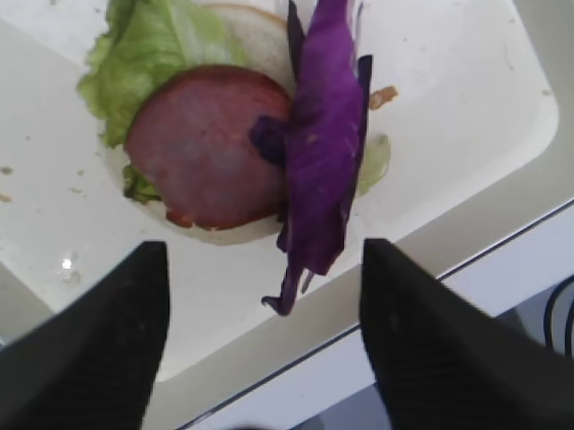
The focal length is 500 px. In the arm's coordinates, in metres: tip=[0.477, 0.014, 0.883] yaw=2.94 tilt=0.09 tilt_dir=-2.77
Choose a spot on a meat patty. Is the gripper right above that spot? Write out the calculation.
Meat patty: pixel (206, 143)
Where the gripper would land: (250, 190)
Error right in the picture ≈ -0.015 m
Error up in the picture ≈ 0.018 m
Picture right, in the arm's axes = (cos(yaw), sin(yaw)) = (cos(2.94), sin(2.94)) = (-0.980, 0.200)
Picture up, in the arm's axes = (-sin(yaw), cos(yaw)) = (-0.200, -0.980)
Move = error right · picture right + error up · picture up = -0.015 · (-0.980, 0.200) + 0.018 · (-0.200, -0.980) = (0.011, -0.021) m
Goal = tip + move = (0.477, 0.014) + (0.011, -0.021) = (0.488, -0.007) m
Length of the move = √(0.011² + (-0.021)²) = 0.024 m
Lined up (within 0.02 m)? 0.024 ≥ 0.02, so no
